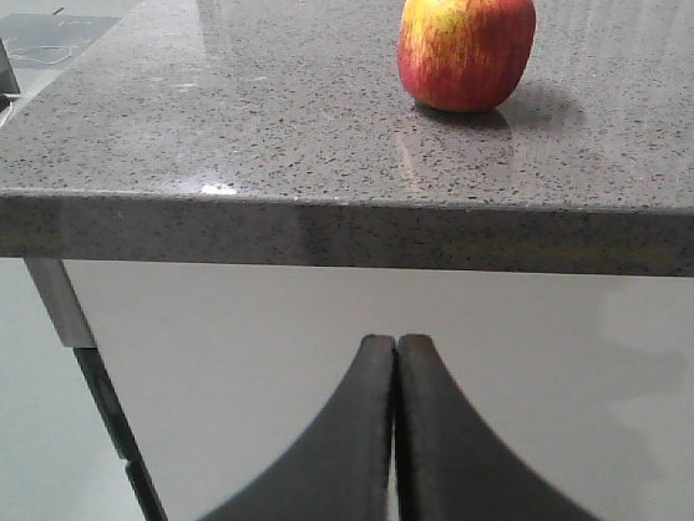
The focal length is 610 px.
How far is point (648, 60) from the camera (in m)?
0.410
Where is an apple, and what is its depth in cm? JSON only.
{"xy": [466, 36], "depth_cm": 29.9}
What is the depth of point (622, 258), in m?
0.285
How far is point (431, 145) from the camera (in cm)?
31.2
